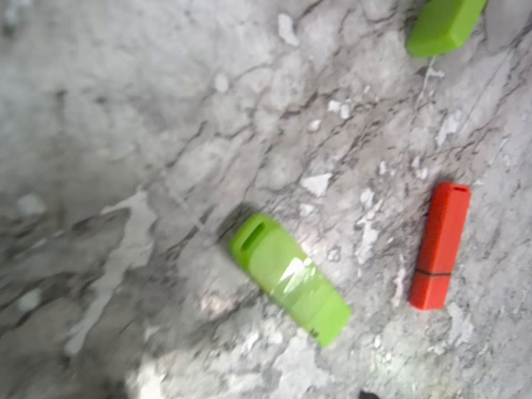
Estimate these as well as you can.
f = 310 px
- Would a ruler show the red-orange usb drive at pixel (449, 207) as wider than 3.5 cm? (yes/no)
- No
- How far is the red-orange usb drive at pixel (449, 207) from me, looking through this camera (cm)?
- The red-orange usb drive at pixel (449, 207) sits about 13.5 cm away.
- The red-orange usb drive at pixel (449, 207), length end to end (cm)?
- around 5.4 cm
